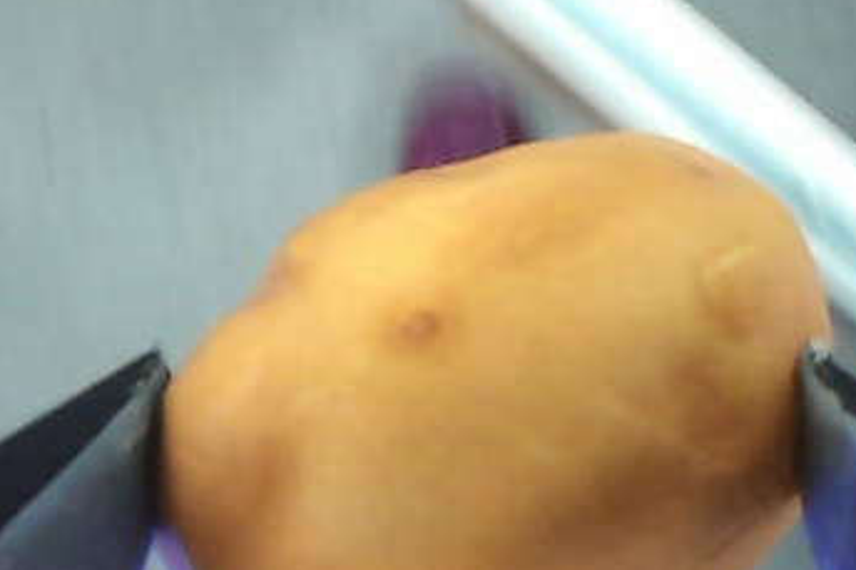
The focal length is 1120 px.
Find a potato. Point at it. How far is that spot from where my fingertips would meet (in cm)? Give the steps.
Where the fingertips would meet: at (494, 379), depth ≈ 13.4 cm
Potato: at (488, 426), depth ≈ 10.4 cm
Ahead = object depth - fingertip depth = 10.4 - 13.4 = -3.0 cm
Right of the fingertips ≈ 0.0 cm
Down from the fingertips ≈ -0.1 cm
Total distance = √(ahead² + right² + down²) = √((-3.0)² + 0.0² + (-0.1)²) = 3.0 cm
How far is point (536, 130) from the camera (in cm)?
39.0
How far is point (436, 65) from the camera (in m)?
0.391
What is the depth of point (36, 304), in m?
0.332
